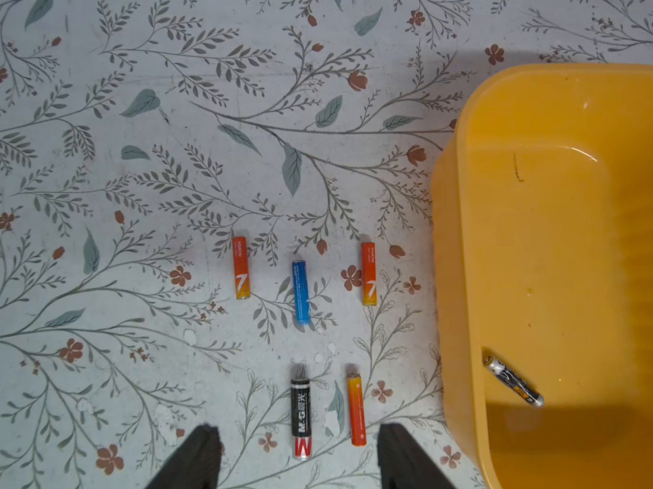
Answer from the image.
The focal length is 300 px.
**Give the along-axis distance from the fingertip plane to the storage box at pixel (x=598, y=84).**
14.6 cm.

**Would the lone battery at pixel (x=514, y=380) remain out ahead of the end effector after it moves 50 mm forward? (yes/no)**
Yes.

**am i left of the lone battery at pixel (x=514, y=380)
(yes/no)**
Yes.

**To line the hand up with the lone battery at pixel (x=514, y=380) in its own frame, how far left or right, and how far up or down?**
14.2 cm to the right / 7.1 cm down.

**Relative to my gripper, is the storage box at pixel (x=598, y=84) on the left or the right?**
Right.

